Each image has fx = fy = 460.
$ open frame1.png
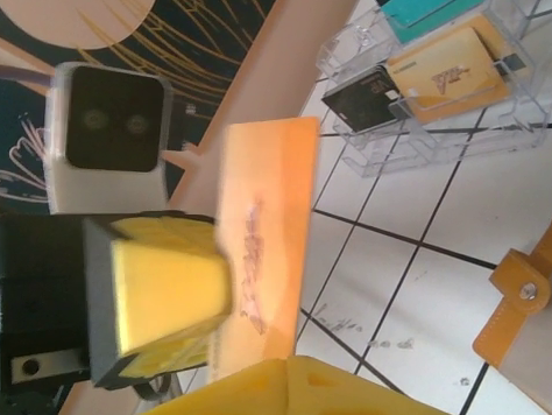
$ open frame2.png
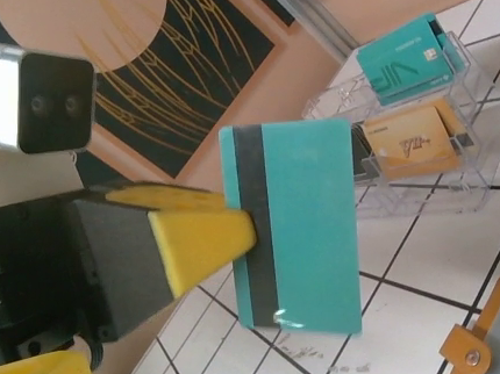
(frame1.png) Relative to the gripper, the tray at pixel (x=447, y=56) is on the right.
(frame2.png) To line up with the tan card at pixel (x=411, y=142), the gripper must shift right.
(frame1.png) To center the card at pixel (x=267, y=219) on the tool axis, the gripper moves 0.005m to the left and 0.023m up.
